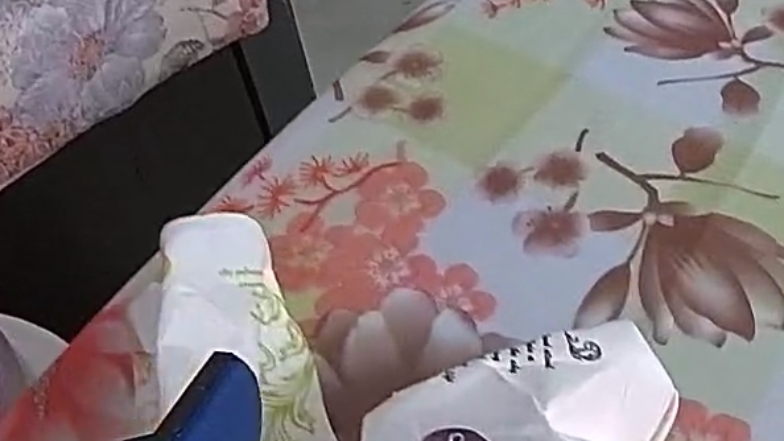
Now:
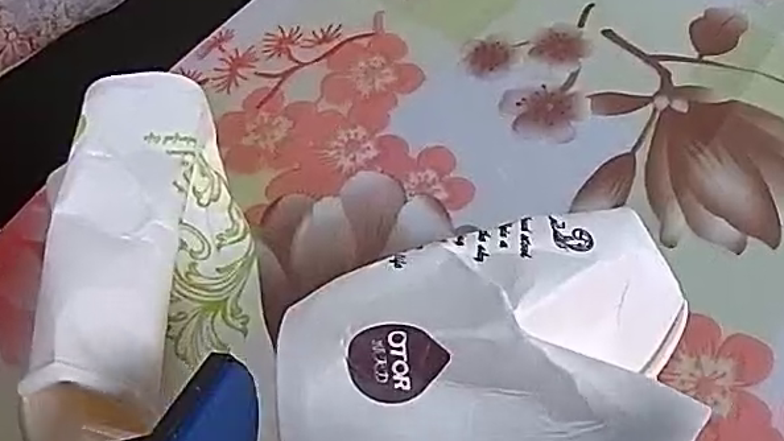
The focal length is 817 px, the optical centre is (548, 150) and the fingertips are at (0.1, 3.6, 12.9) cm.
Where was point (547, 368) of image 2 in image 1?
out of view
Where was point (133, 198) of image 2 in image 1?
[219, 328]
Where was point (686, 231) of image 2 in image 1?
[675, 330]
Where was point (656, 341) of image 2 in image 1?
[653, 427]
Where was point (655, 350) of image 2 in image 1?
[652, 434]
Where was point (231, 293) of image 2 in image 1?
[297, 398]
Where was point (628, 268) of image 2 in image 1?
[629, 371]
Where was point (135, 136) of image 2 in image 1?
[211, 272]
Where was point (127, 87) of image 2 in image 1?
[199, 229]
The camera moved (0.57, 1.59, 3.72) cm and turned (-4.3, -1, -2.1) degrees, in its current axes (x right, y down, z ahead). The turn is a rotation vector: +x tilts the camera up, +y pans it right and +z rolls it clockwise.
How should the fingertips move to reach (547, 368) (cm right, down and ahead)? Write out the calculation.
In image 1: out of view, so can't triangulate
Depth by eye ≈ 12.1 cm
Right of the camera = (x - centre x) × depth / focal length = (547 - 548) × 12.1 / 817 = 0.0 cm
Down from the camera = (y - centre y) × depth / focal length = (368 - 150) × 12.1 / 817 = 3.2 cm
Offset = (right, down, depth) - fingertips = (0.0, 3.2, 12.1) - (0.1, 3.6, 12.9) = (-0.1, -0.4, -0.8) cm
Would the fingertips close on that exact spot? yes
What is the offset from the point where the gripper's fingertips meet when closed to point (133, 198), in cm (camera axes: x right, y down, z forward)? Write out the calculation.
In image 1: (219, 328)
Lens distortion: too large to triangulate
Depth by eye ≈ 14.2 cm
Right of the camera ≈ -8.0 cm
Down from the camera ≈ 0.9 cm
Offset = (right, down, depth) - fingertips = (-8.0, 0.9, 14.2) - (0.1, 3.6, 12.9) = (-8.1, -2.7, 1.3) cm
Would the fingertips close on that exact spot? no
